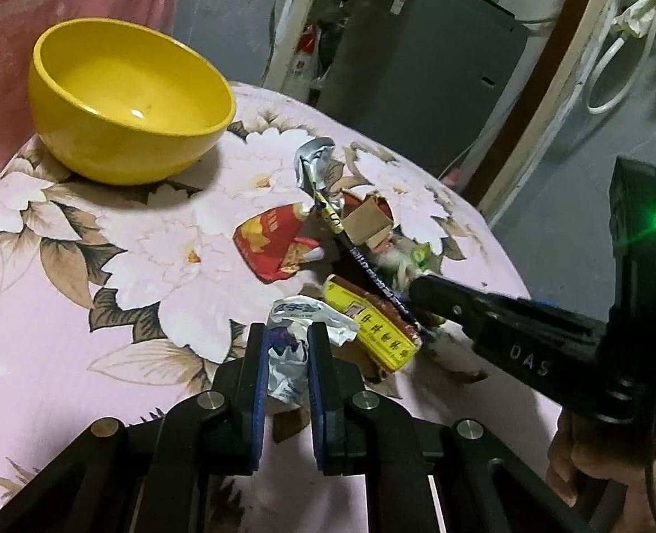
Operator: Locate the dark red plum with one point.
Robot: This photo doesn't show any dark red plum.
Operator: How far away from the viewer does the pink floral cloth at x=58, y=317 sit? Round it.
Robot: 11 centimeters
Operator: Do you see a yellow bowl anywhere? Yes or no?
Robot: Yes
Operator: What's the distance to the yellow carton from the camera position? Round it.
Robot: 16 centimeters
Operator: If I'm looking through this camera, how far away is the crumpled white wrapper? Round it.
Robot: 12 centimeters
